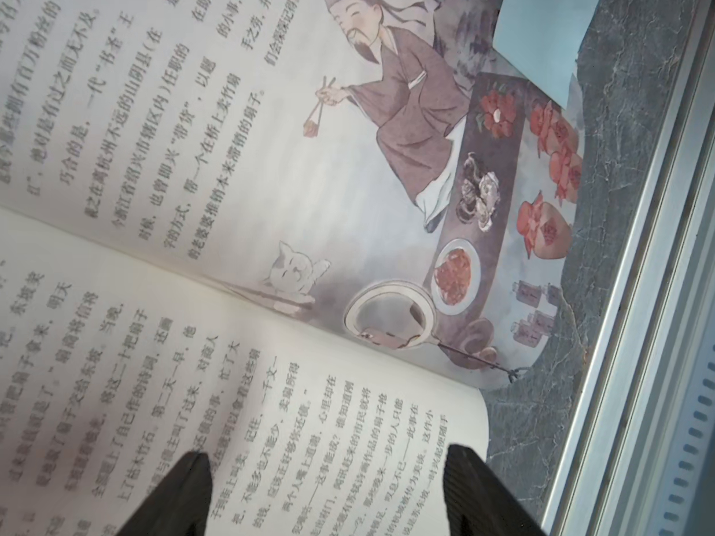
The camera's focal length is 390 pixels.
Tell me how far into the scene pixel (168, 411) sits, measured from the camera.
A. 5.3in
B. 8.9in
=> A. 5.3in
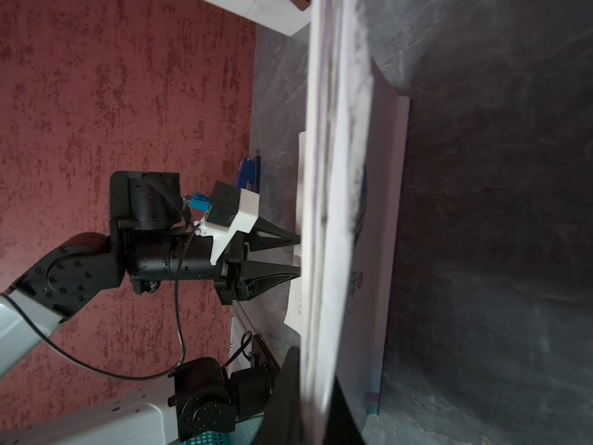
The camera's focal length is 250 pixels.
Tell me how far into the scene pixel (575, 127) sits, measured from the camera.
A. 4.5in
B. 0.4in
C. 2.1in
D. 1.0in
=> A. 4.5in
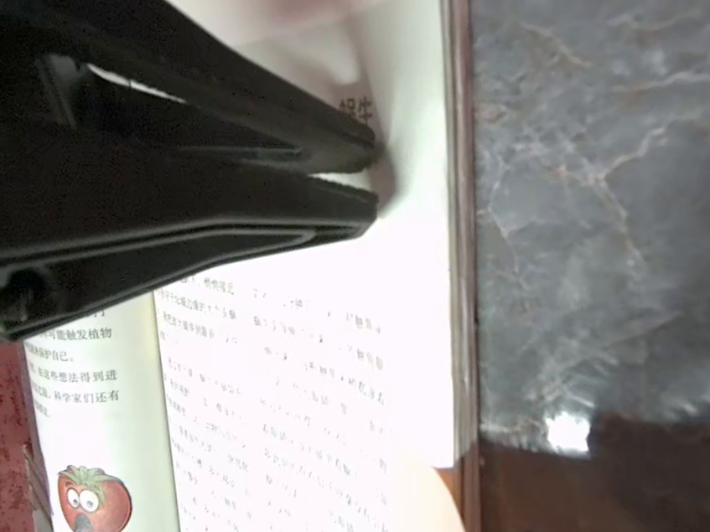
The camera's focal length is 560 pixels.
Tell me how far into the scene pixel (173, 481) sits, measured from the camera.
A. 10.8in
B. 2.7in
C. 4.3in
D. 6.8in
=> A. 10.8in
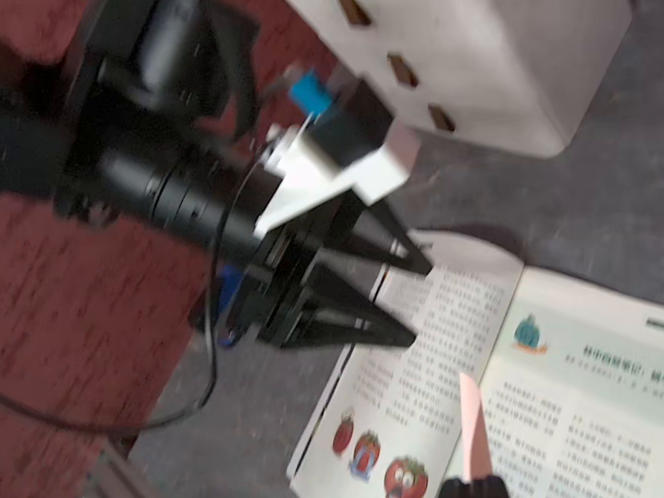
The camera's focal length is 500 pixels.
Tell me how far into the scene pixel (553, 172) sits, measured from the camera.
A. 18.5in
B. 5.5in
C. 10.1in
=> A. 18.5in
